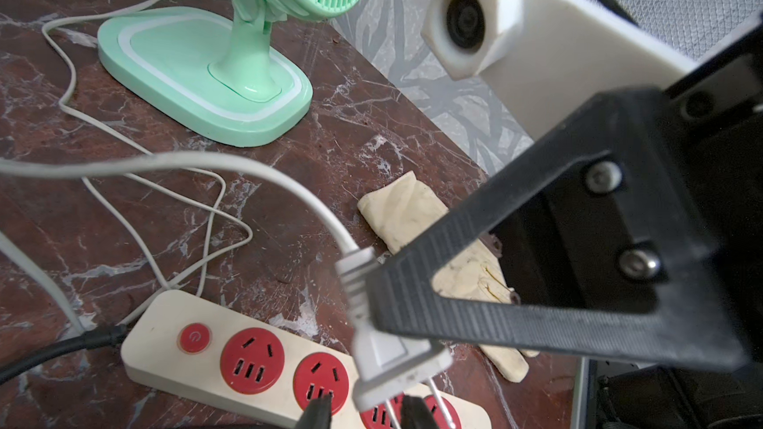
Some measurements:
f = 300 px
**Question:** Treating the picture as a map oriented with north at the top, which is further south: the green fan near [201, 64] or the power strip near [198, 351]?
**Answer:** the power strip

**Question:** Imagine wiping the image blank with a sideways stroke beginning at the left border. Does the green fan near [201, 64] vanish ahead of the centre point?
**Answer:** yes

